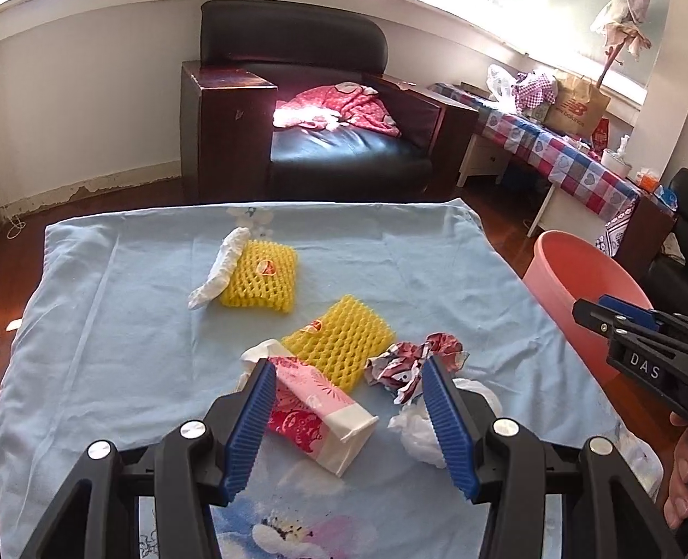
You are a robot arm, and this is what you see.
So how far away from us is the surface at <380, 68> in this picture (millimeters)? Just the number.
1264
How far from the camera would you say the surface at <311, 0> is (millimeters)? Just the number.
1040
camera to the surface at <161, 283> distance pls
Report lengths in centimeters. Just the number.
26.9
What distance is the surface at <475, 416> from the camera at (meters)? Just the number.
0.083
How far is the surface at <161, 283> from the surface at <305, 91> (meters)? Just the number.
1.100
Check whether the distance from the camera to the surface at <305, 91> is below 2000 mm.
yes
